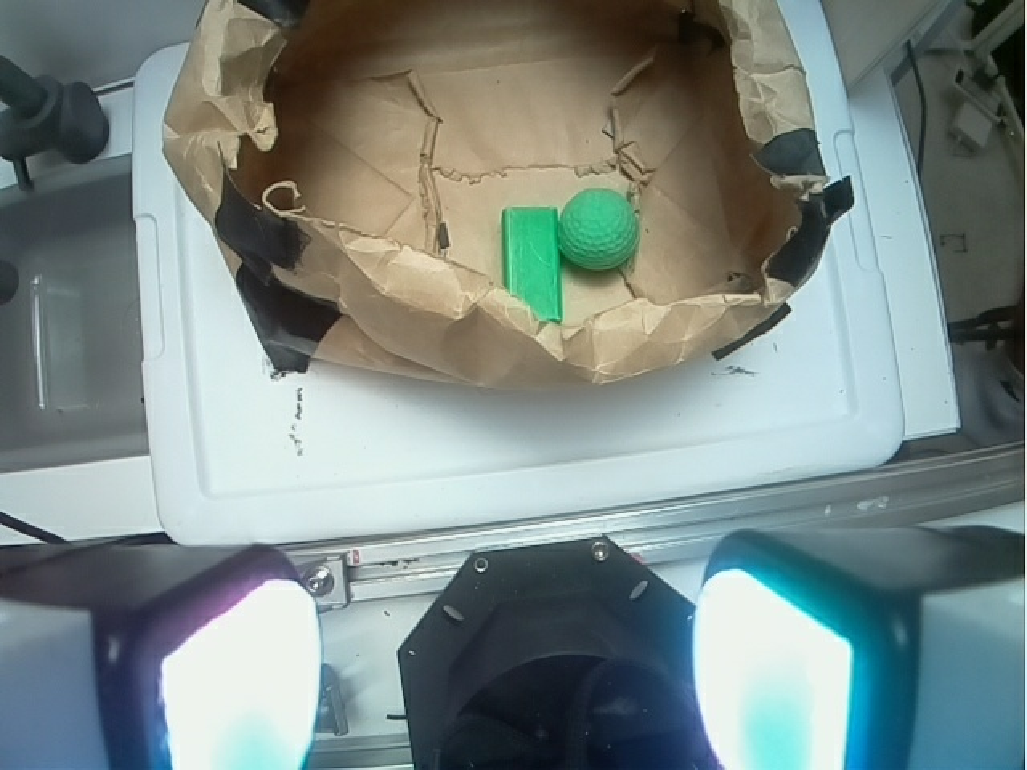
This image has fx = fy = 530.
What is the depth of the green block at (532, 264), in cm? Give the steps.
Actual size ≈ 3.1 cm
Opposite edges: (502, 266), (560, 264)
Apparent size = √((560 − 502)² + (266 − 264)²) = 58 px
Depth = focal length × actual size / apparent size = 530 × 3.1 / 58 = 28.3 cm
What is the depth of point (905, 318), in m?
0.291
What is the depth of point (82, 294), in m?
0.318
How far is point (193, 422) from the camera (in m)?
0.296
